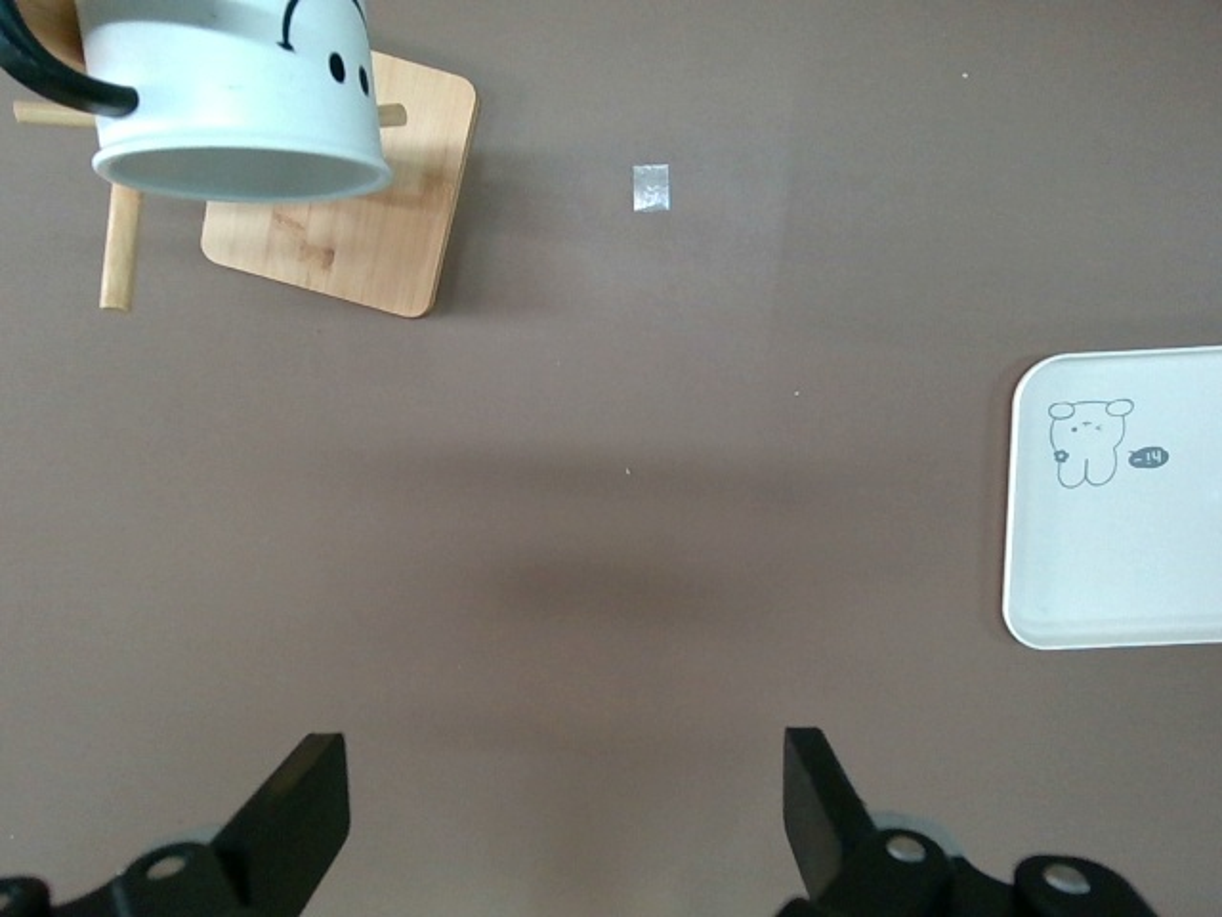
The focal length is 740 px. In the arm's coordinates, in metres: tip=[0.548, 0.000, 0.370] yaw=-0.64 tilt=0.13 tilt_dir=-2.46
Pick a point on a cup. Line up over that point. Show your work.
Cup: at (222, 100)
Where the gripper would land: (619, 440)
Error right in the image ≈ -0.108 m
Error up in the image ≈ 0.158 m
Image right, in the arm's axes = (cos(yaw), sin(yaw)) = (cos(-0.64), sin(-0.64)) = (0.802, -0.597)
Image up, in the arm's axes = (-sin(yaw), cos(yaw)) = (0.597, 0.802)
Move = error right · image right + error up · image up = -0.108 · (0.802, -0.597) + 0.158 · (0.597, 0.802) = (0.008, 0.191) m
Target = tip + move = (0.548, 0.000) + (0.008, 0.191) = (0.556, 0.191) m
Length of the move = √(0.008² + 0.191²) = 0.191 m
Lined up to begin with (within 0.02 m)? 0.191 ≥ 0.02, so no
